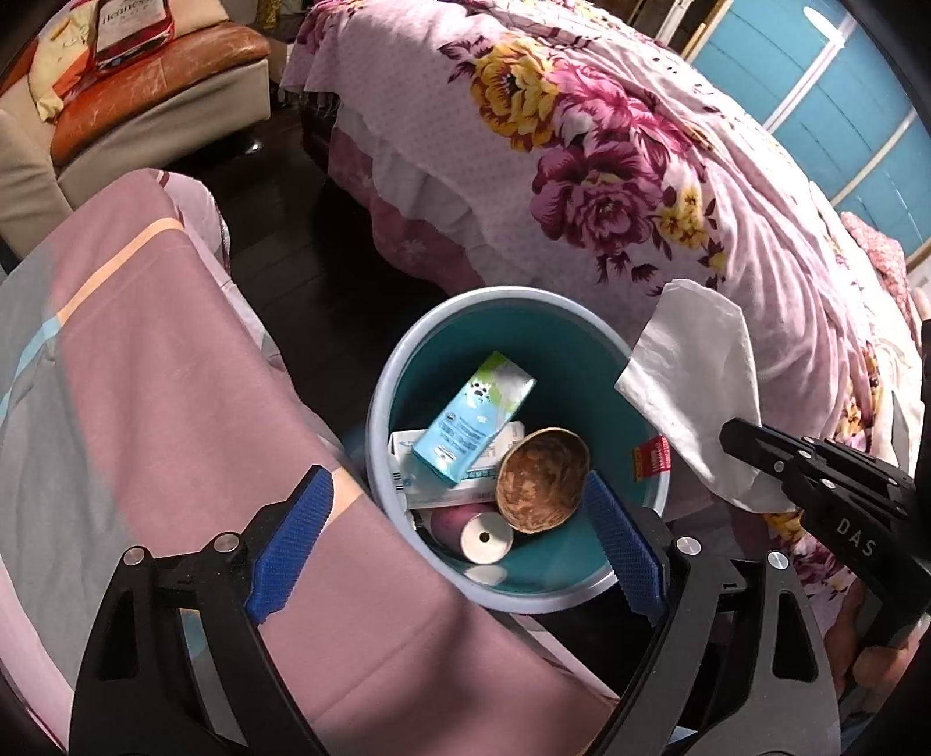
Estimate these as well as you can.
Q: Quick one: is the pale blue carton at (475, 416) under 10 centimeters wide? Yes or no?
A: yes
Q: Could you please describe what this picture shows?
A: The picture shows an indoor scene in which a gripper in the foreground faces an open bin containing small boxes and other items, while a second gripper at the right holds a white sheet-like item near a floral bedspread.
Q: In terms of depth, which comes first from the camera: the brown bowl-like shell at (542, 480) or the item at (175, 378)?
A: item at (175, 378)
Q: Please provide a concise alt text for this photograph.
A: A gripper is positioned over a round bin holding several discarded items, with patterned bedding on either side.
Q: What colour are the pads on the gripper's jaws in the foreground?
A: The pads on the gripper's jaws are blue.
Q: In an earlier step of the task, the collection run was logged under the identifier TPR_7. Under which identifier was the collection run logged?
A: The collection run was logged under the identifier TPR_7.
